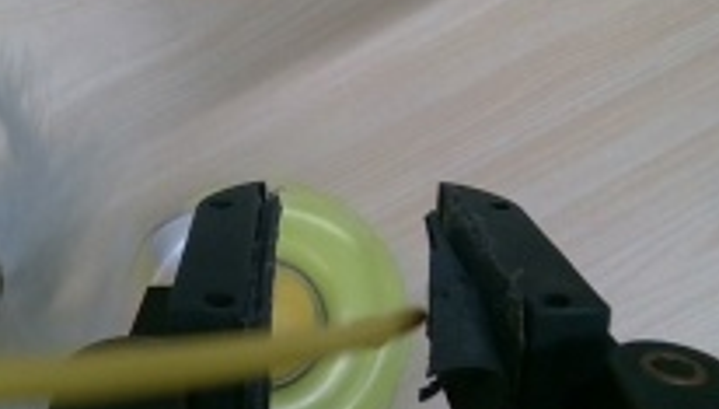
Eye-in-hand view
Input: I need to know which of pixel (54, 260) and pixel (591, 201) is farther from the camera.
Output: Pixel (591, 201).
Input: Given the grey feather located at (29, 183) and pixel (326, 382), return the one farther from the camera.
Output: The grey feather located at (29, 183).
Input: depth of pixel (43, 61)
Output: 27.0cm.
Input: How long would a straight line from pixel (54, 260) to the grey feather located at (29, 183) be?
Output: 2.9cm.
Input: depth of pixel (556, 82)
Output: 30.4cm.
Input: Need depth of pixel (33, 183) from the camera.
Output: 26.2cm.
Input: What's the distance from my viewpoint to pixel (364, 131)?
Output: 28.7cm.
